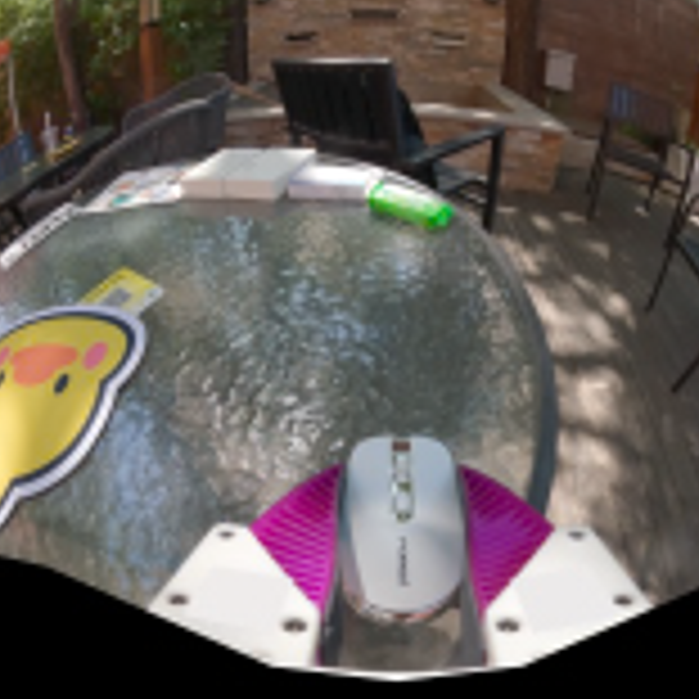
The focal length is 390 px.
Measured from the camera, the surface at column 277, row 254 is 359 mm away.
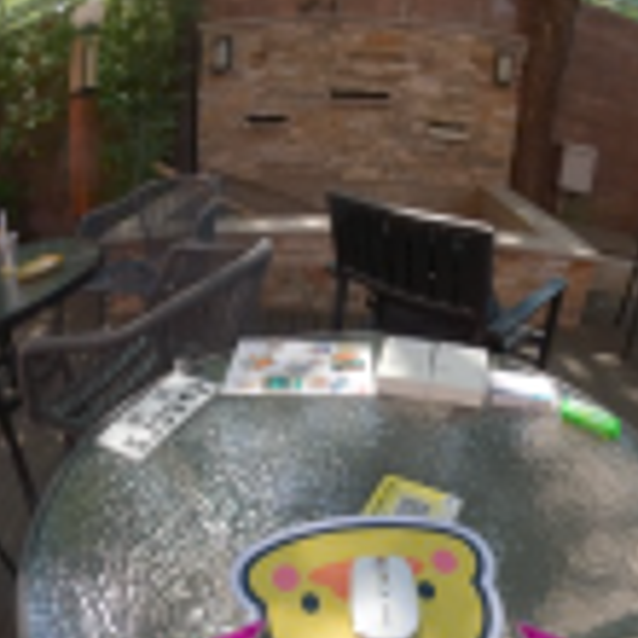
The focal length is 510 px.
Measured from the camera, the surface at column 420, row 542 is 448 mm away.
